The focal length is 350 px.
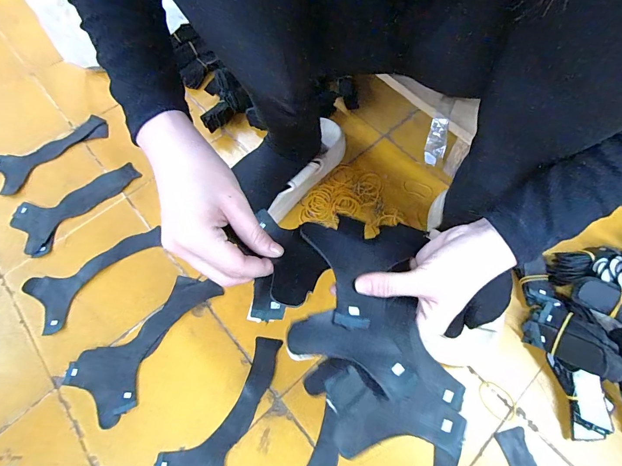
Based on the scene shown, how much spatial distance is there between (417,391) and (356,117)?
489 mm

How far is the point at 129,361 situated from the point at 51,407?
0.322 ft

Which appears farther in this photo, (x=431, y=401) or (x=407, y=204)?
(x=407, y=204)

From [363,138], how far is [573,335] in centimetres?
42.4

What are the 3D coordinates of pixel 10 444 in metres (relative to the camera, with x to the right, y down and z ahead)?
(-0.347, 0.243, 0.431)

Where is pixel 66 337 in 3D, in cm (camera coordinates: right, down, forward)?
(-32.1, 13.6, 48.1)

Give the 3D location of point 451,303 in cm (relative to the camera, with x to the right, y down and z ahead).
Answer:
(11.3, 5.6, 27.6)

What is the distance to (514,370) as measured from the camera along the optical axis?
0.429m

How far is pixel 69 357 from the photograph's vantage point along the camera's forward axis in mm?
467

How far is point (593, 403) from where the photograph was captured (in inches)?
15.23

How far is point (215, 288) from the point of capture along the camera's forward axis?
1.648 ft

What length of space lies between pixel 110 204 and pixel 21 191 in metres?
0.152

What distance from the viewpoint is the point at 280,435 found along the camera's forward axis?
421 mm

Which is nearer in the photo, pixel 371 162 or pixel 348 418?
pixel 348 418

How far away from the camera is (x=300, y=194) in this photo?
0.551 metres

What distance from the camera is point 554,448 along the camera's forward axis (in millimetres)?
399

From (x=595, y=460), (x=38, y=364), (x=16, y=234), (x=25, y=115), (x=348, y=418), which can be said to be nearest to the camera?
(x=348, y=418)

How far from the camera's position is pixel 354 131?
621 millimetres

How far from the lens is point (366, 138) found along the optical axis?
2.035ft

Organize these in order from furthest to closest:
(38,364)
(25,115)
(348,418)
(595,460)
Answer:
(25,115) → (38,364) → (595,460) → (348,418)

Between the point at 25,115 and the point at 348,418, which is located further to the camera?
the point at 25,115

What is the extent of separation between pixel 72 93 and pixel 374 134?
0.580m

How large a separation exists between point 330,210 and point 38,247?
439 mm
